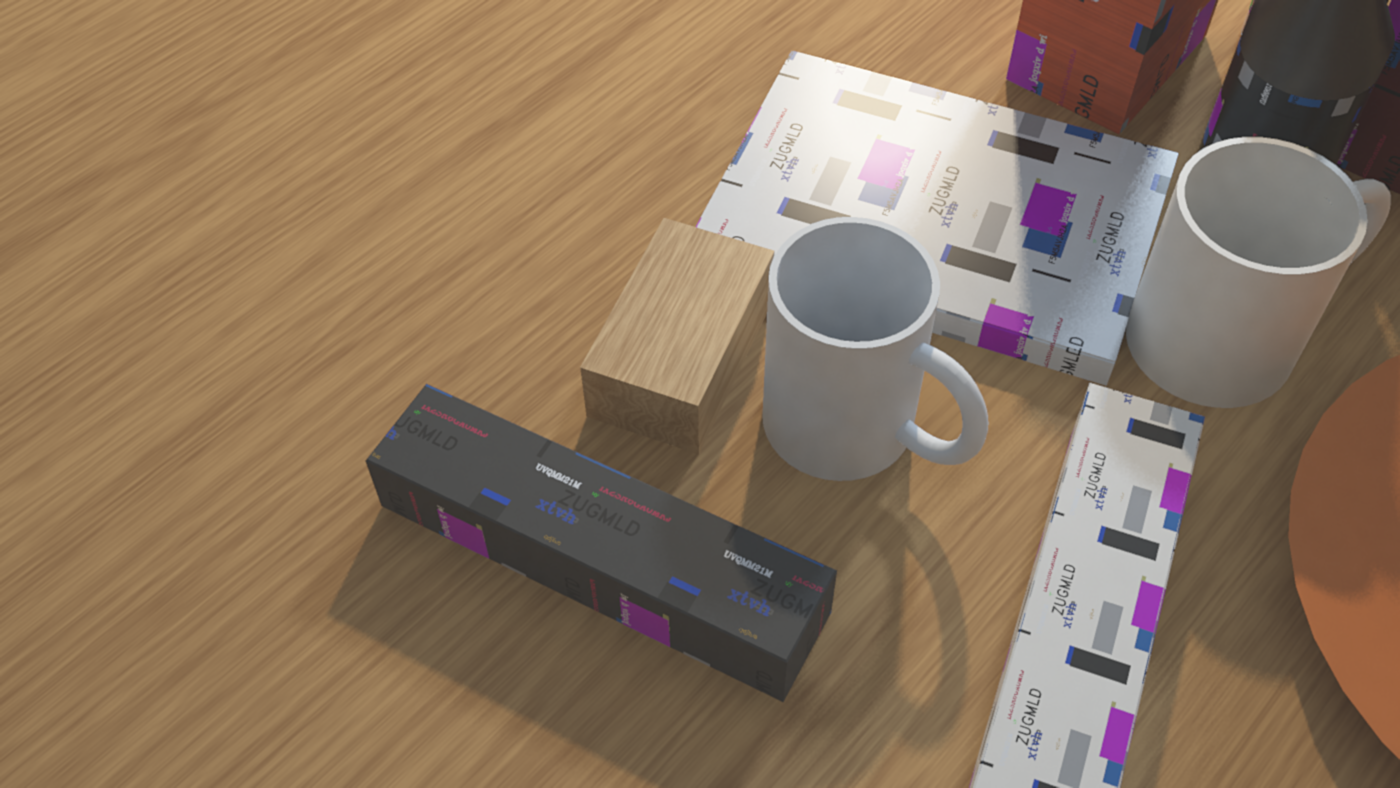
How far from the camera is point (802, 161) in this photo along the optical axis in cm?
71.5

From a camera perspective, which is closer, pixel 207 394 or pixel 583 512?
pixel 583 512

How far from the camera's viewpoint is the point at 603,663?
0.58 m

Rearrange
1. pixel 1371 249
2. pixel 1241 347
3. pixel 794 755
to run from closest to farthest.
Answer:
pixel 794 755 → pixel 1241 347 → pixel 1371 249

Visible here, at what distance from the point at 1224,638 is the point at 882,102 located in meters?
0.31

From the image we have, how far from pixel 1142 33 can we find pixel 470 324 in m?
0.35

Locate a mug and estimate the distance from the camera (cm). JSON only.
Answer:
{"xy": [850, 384], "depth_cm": 57.1}

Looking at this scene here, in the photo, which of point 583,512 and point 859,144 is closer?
point 583,512

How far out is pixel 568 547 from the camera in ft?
1.86

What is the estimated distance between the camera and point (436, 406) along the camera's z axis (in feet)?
1.99

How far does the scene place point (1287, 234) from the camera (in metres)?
0.65

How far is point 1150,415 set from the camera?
599mm

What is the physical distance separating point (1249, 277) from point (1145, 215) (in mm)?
119

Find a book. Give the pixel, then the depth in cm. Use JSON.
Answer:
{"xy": [969, 194], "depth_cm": 70.2}

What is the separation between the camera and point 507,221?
717mm

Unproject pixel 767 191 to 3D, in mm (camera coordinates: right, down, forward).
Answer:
(32, -97, 704)

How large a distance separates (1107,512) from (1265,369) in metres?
0.12

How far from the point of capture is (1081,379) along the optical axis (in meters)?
0.66

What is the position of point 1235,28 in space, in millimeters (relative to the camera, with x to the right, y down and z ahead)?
(291, -199, 795)
